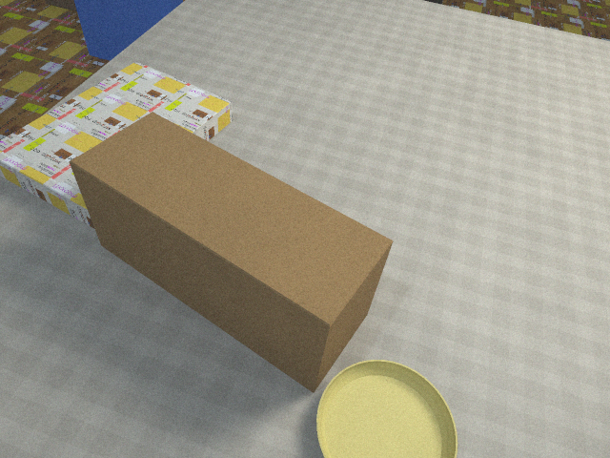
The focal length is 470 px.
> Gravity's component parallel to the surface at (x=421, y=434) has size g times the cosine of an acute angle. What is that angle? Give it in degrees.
Around 90 degrees
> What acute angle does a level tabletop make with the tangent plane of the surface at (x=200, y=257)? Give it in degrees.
Around 90 degrees
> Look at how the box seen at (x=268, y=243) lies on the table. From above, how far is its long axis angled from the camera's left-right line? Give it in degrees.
Around 34 degrees
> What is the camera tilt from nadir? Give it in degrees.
Around 41 degrees
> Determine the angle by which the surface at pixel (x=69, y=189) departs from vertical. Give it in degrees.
Around 90 degrees
